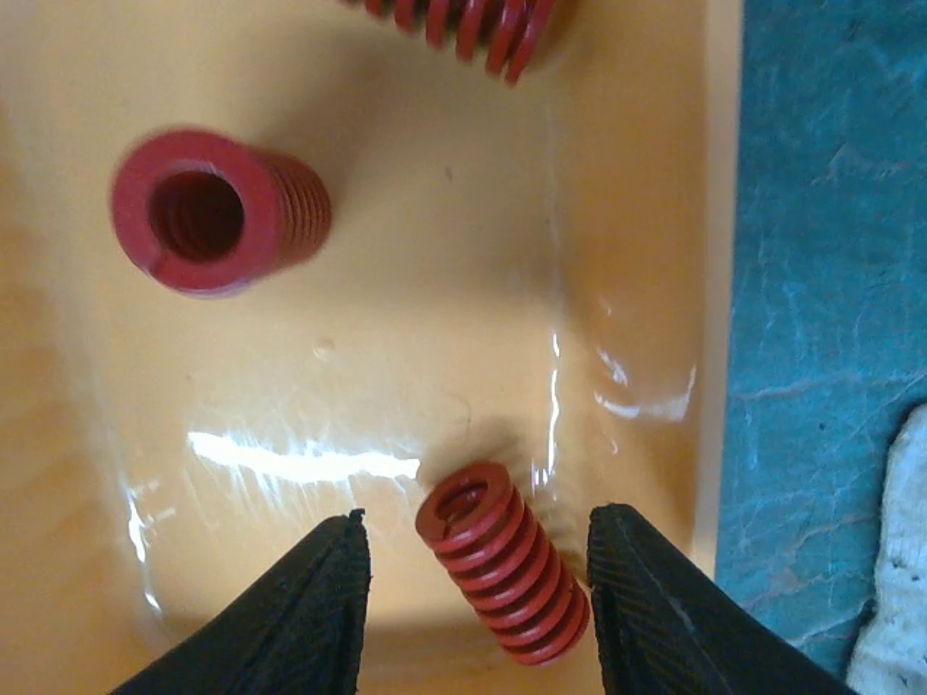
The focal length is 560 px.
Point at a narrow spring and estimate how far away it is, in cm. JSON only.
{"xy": [504, 578], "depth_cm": 14.9}
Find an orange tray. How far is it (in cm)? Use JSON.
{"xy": [433, 319], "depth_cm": 15.9}
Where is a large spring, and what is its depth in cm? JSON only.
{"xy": [217, 212], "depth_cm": 11.8}
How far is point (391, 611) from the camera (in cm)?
18.4
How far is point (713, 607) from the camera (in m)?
0.06
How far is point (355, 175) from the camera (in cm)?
14.8
